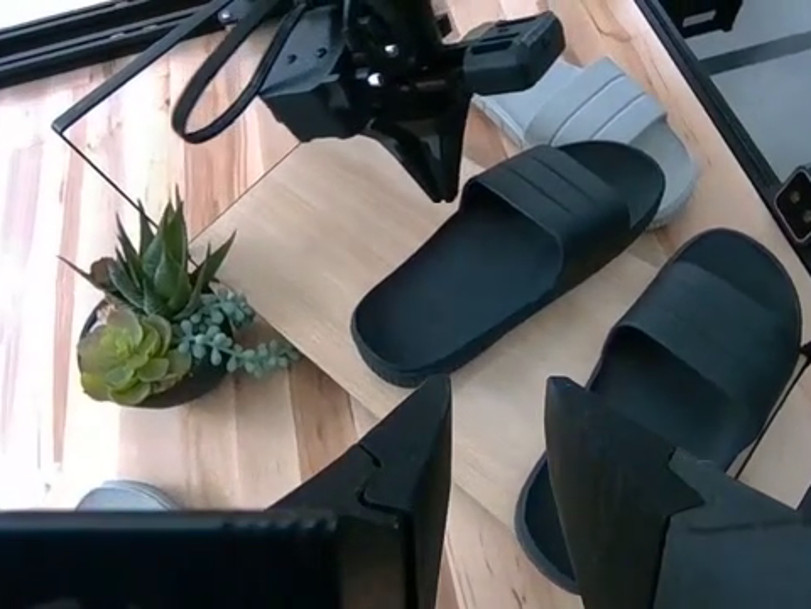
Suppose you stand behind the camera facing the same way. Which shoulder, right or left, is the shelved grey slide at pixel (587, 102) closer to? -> right
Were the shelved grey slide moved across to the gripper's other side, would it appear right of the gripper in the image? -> no
